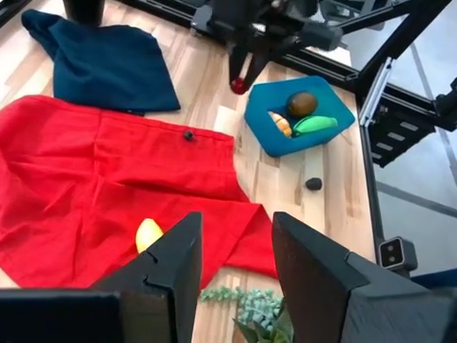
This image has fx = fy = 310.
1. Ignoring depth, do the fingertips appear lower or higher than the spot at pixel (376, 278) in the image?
higher
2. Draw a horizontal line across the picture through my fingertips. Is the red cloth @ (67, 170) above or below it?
above
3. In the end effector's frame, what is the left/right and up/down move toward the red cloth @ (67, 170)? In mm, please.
left by 209 millimeters / down by 81 millimeters
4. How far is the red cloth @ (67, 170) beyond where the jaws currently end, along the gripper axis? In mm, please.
~293 millimeters
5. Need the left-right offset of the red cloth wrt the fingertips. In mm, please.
left by 209 millimeters
